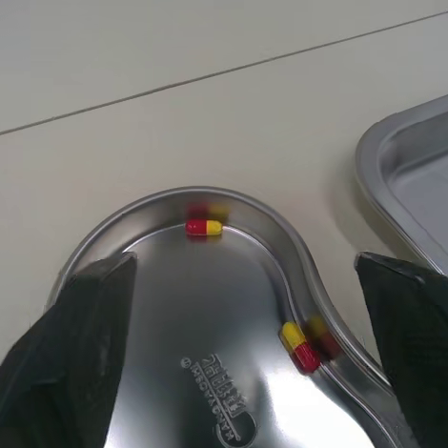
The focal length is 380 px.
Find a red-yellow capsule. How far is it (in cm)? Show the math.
Pixel: (210, 228)
Edge pixels: (185, 227), (222, 227)
Apparent size = 222 - 185 = 37 px
True size ≈ 1.8 cm
Depth = focal length · true size / apparent size = 380 · 1.8 / 37 = 18.5 cm
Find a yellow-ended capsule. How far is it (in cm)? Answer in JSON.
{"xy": [293, 337], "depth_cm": 15.5}
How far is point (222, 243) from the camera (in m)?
0.18
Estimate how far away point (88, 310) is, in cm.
6.7
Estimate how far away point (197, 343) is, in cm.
15.7
